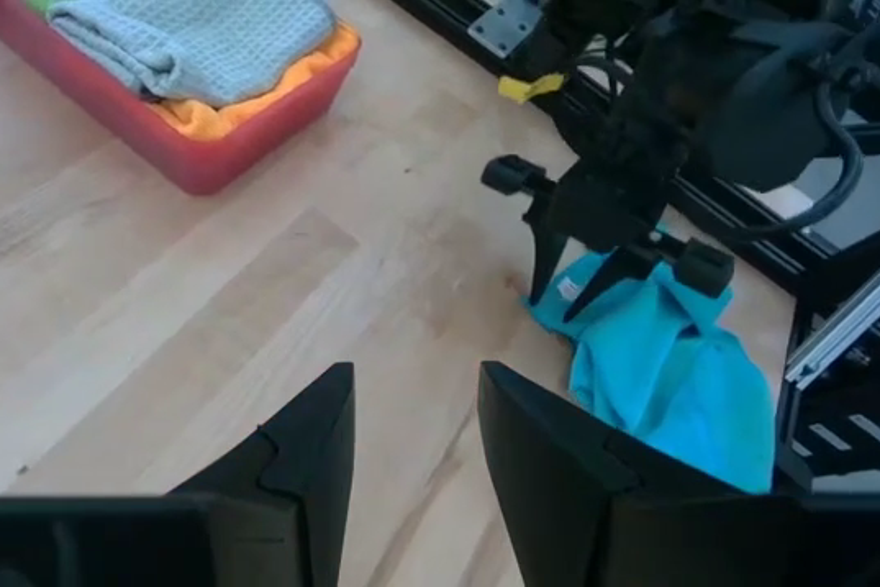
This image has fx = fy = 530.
Q1. To slide the pink-red rectangular plastic tray at (200, 163) to the nearest side edge of the photo, which way should it move, right or left?
A1. Left

Q2. If this photo were printed and then turned round through a half circle, which side would the pink-red rectangular plastic tray at (200, 163) be on, right or left?
A2. Right

